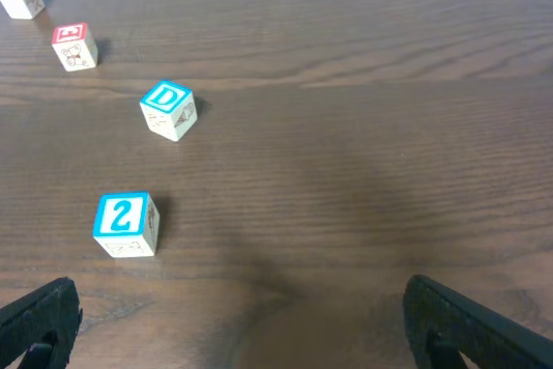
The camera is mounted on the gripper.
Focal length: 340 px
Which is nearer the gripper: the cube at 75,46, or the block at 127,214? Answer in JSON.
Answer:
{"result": "block"}
